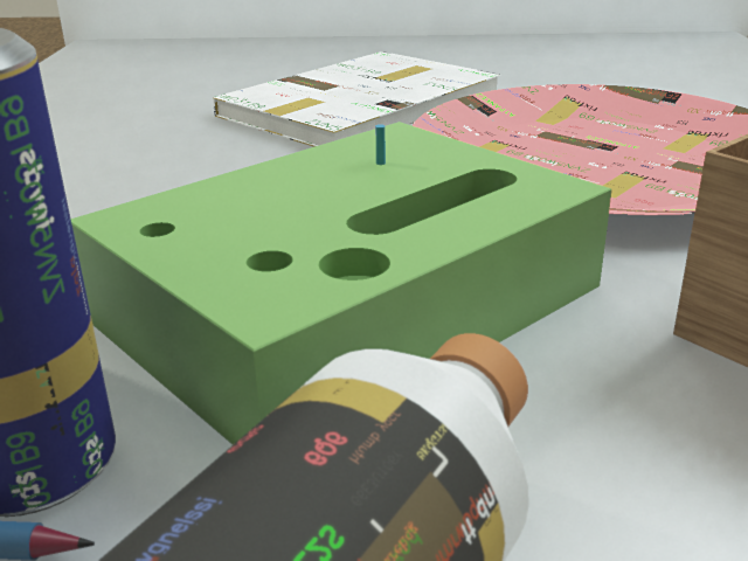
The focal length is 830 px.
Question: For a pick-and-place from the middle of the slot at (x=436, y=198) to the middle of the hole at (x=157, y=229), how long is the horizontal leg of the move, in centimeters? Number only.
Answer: 11.1

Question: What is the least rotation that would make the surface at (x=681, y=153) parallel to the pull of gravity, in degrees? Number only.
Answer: 90

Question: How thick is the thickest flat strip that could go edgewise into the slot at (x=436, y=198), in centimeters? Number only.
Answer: 2.2

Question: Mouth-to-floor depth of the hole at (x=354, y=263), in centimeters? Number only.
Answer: 1.1

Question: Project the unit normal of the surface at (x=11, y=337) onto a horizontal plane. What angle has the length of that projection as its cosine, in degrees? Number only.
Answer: 0

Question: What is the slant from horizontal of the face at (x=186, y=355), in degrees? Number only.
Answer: 90

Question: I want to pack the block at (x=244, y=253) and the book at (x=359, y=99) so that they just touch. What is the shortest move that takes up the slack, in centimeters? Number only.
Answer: 9.2

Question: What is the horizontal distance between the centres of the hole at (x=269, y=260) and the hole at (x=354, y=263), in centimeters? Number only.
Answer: 3.0

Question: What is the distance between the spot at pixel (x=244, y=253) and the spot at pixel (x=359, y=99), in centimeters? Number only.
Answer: 30.8

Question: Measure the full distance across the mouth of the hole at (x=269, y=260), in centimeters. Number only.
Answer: 1.6

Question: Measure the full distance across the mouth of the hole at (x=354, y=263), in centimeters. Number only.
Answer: 2.5

